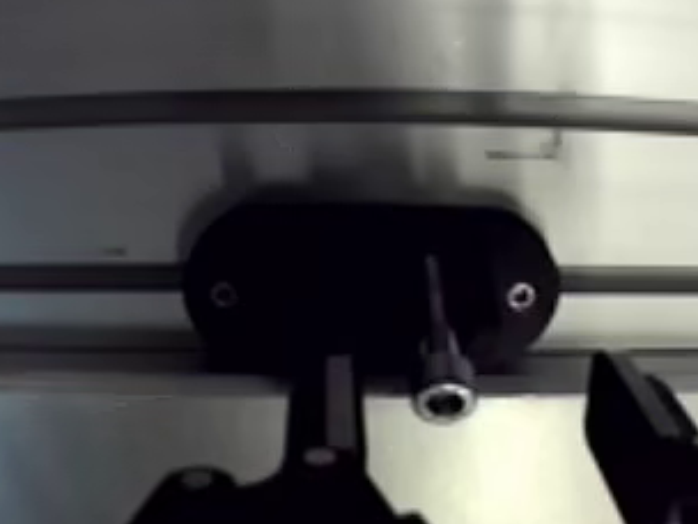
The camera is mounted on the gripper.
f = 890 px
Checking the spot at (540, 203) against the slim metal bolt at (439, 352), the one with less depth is the slim metal bolt at (439, 352).
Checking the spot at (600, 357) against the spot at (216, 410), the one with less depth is the spot at (600, 357).
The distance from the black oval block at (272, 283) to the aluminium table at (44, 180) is 7.0 cm.
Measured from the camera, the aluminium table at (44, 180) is 23.5 cm away.
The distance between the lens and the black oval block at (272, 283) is 23.7 cm.
